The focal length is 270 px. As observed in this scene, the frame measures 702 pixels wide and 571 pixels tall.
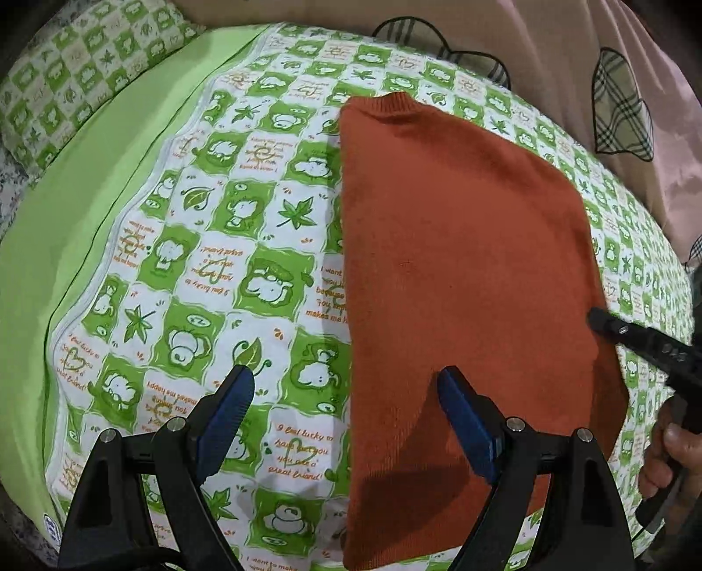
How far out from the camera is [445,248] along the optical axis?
13.9cm

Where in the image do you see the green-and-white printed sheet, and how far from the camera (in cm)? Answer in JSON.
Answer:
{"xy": [210, 246], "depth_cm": 15.7}

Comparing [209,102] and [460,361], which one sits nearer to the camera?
[460,361]

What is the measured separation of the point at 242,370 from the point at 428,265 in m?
0.102

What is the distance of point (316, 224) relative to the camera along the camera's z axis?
17.1 centimetres

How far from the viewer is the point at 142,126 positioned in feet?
0.577

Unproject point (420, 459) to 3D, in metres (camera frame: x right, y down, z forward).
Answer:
(0.034, 0.075, 0.104)

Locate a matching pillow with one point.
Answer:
[87,57]

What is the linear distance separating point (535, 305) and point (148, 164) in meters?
0.312

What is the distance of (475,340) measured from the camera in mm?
126

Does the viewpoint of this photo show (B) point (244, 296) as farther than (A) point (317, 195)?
No

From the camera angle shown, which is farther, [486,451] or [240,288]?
[240,288]

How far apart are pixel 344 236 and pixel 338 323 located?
4.9 cm

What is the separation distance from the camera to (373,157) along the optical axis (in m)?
0.157

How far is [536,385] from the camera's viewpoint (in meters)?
0.125

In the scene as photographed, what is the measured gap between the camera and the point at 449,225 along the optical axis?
0.482 ft

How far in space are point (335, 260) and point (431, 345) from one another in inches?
3.10

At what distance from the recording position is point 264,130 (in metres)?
0.183

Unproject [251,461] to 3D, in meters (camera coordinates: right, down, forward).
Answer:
(-0.051, 0.090, 0.121)
